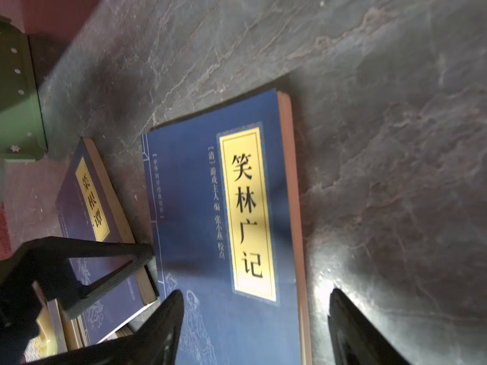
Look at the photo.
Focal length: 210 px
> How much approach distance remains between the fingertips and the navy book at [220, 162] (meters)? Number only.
0.064
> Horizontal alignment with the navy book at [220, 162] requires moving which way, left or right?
left
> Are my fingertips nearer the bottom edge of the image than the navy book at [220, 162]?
yes
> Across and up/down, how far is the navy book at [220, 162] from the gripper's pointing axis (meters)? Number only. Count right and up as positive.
(-0.019, 0.038)
